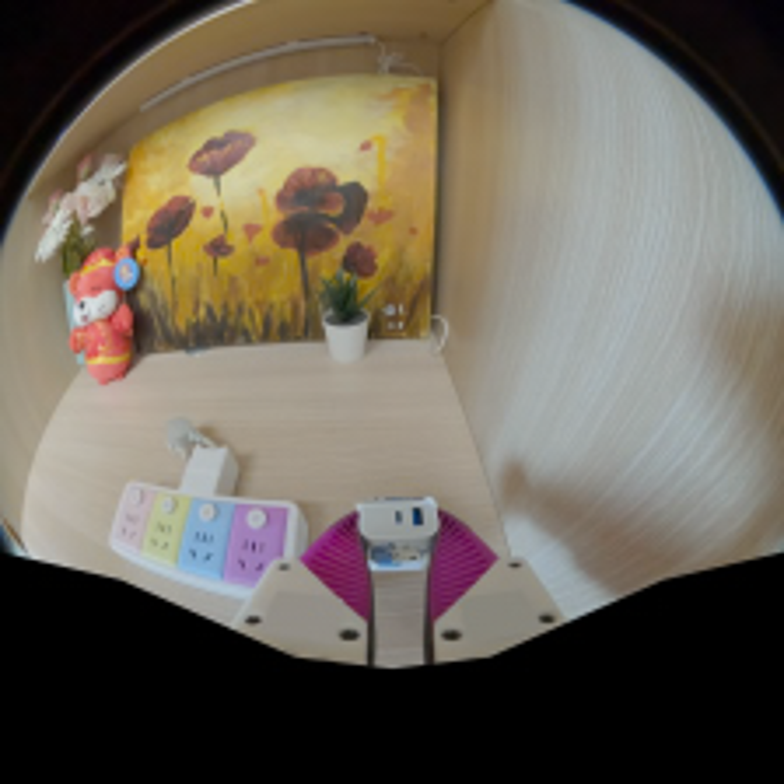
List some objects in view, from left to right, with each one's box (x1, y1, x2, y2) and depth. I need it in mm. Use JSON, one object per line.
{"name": "colorful power strip", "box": [108, 483, 308, 598], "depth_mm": 168}
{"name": "yellow flower painting", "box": [122, 74, 438, 354], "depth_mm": 311}
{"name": "white power plug", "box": [178, 444, 238, 497], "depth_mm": 216}
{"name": "small potted plant", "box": [318, 270, 374, 364], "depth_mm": 369}
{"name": "white power plug", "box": [357, 497, 441, 570], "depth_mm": 119}

